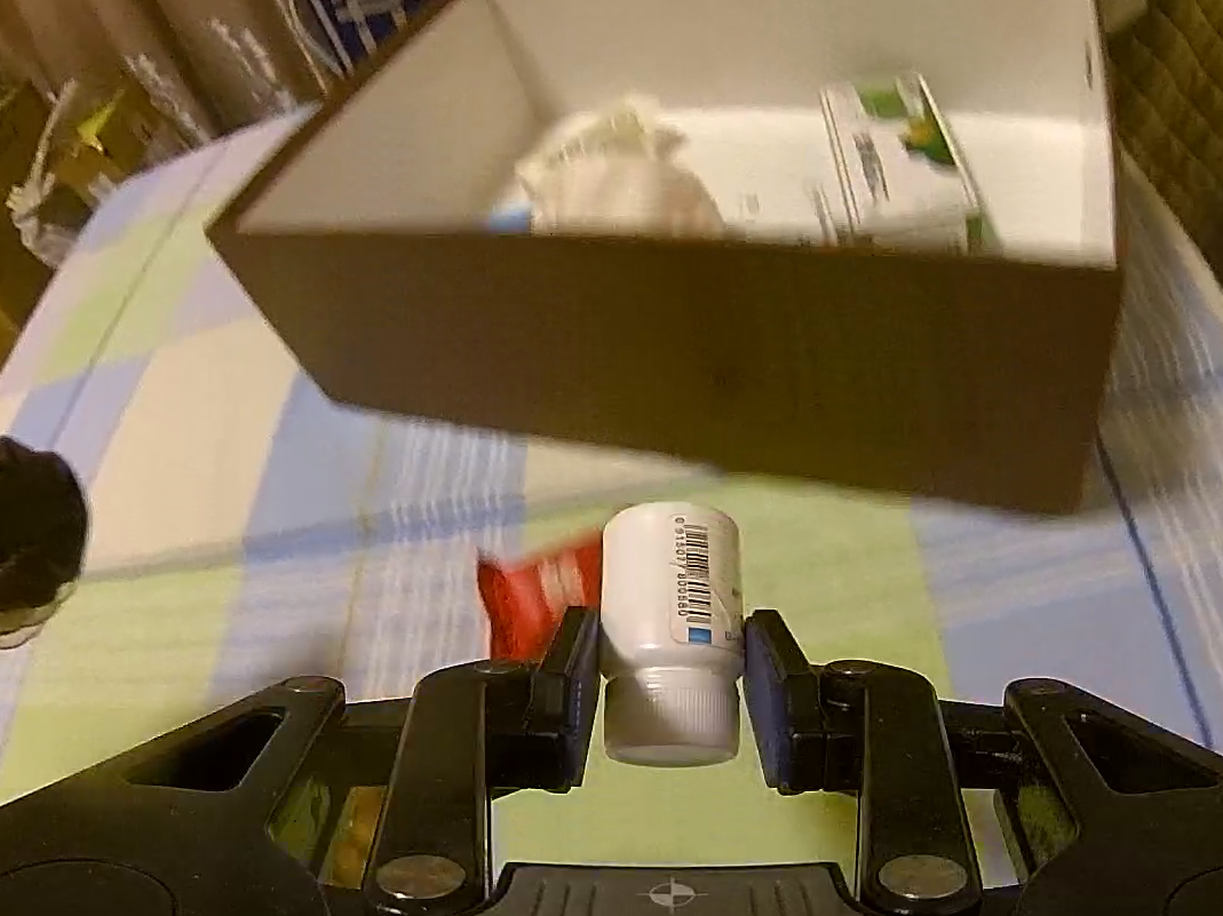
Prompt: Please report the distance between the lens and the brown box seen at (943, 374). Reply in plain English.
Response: Looks like 23.7 cm.

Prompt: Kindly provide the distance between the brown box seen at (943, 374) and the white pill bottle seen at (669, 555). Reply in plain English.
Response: Roughly 12.9 cm.

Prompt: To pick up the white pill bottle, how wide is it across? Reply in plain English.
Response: I'd put it at 2.2 cm.

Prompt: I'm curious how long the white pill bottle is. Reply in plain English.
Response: I'd say 4.4 cm.

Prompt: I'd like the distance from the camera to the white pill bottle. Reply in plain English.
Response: About 14.1 cm.

